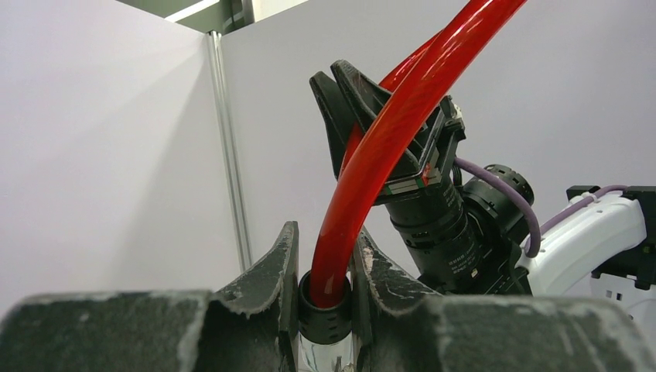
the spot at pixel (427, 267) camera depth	28.1 centimeters
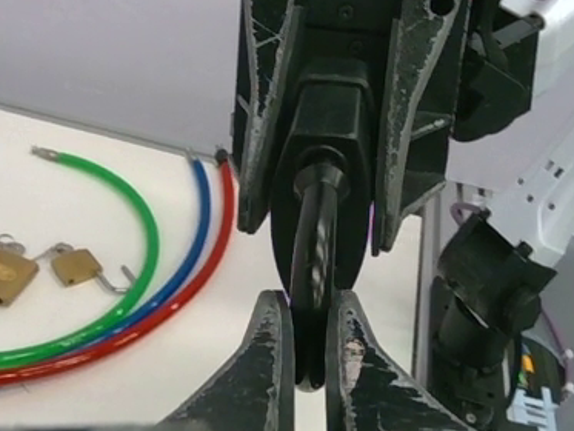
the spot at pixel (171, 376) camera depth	55.9 centimeters
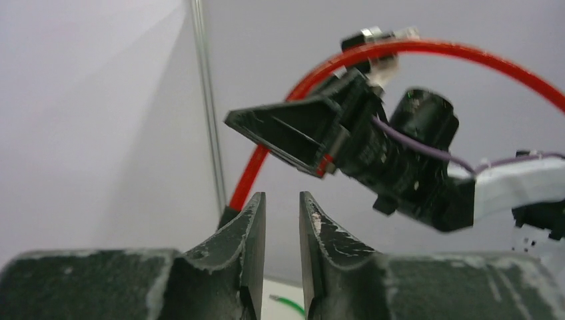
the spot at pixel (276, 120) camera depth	23.9 centimeters
